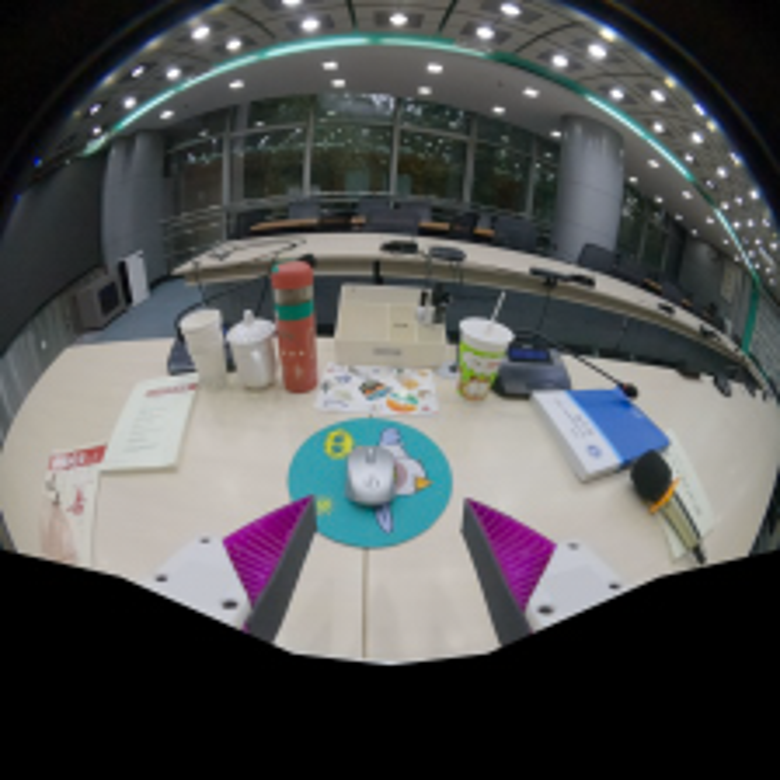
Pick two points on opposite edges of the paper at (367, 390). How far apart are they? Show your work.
True size ≈ 21.1 cm
Edge pixels: (318, 387), (433, 394)
Size in pixels = sqrt((433 - 318)^2 + (394 - 387)^2) = 115 px
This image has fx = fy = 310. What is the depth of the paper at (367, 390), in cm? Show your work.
Distance from the camera = focal length * true size / size in pixels = 310 * 21.1 / 115 = 56.9 cm
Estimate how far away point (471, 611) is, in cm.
25.0
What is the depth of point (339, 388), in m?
0.552
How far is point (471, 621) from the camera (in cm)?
23.9
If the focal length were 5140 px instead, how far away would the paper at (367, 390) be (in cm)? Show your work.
Distance from the camera = focal length * true size / size in pixels = 5140 * 21.1 / 115 = 943.1 cm
